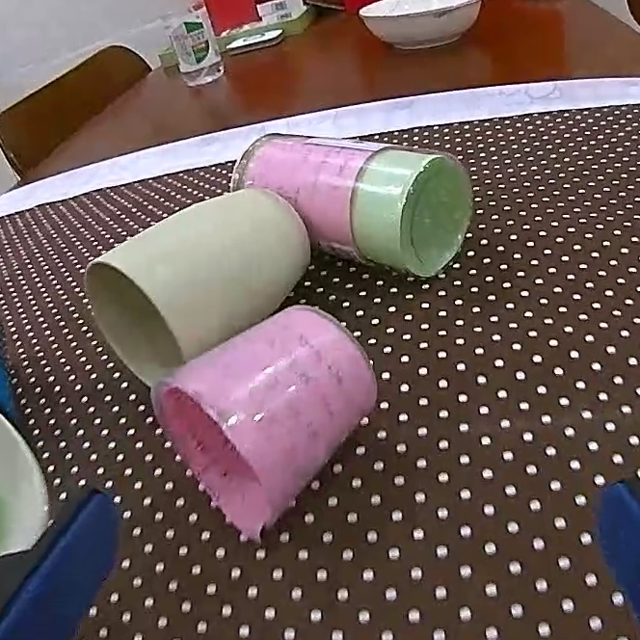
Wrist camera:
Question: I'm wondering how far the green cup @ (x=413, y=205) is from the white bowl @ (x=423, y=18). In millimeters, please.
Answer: 494 mm

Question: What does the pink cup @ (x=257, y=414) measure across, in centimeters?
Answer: 5.8 cm

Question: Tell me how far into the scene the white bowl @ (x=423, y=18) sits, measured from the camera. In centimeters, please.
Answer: 66.4 cm

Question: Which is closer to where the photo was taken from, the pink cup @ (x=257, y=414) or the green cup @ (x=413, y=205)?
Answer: The pink cup

